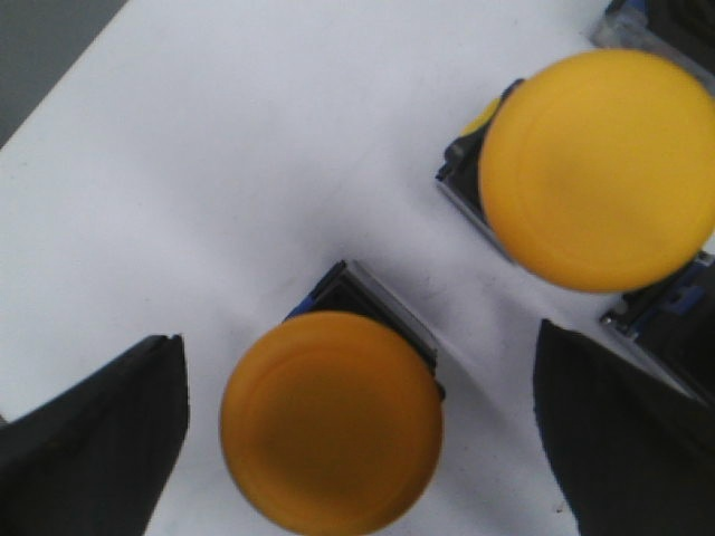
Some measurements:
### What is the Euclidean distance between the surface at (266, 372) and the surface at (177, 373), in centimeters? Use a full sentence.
The estimated distance from the surface at (177, 373) to the surface at (266, 372) is 2.8 centimeters.

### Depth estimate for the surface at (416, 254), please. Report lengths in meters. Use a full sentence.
Looking through the camera, the surface at (416, 254) is about 0.164 meters away.

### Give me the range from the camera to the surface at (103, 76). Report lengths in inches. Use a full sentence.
From the lens, the surface at (103, 76) is about 6.6 inches away.

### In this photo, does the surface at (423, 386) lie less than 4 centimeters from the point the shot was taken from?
nope

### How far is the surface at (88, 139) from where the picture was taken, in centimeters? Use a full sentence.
The surface at (88, 139) is at a depth of 16.8 centimeters.

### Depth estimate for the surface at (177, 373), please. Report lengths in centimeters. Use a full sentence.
The camera sees the surface at (177, 373) at a depth of 11.1 centimeters.

